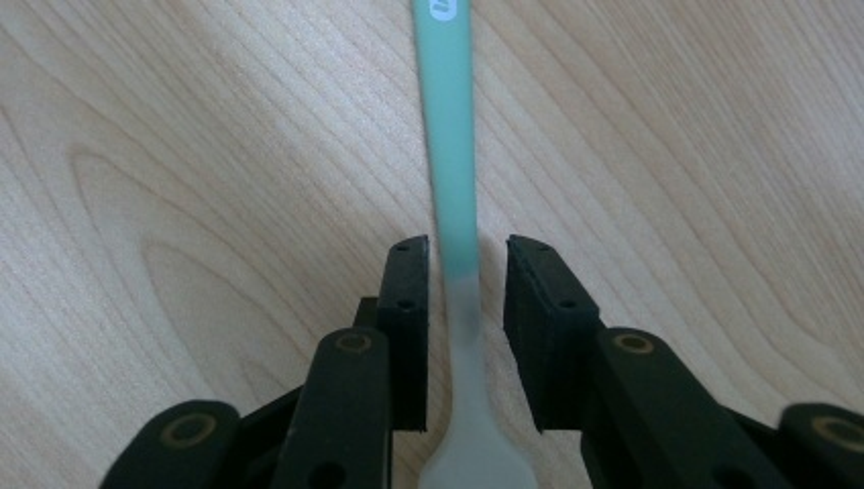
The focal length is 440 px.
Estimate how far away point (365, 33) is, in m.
0.12
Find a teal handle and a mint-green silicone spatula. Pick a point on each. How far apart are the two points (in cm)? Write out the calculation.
Teal handle: at (449, 104), depth ≈ 11.5 cm
Mint-green silicone spatula: at (475, 463), depth ≈ 12.0 cm
Gap in the image plane ≈ 9.6 cm
Depth gap = 12.0 - 11.5 = 0.5 cm
Distance = sqrt(gap in the image plane^2 + depth gap^2) = sqrt(9.6^2 + 0.5^2) = 9.6 cm
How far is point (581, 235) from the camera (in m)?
0.12
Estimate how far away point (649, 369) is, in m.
0.06
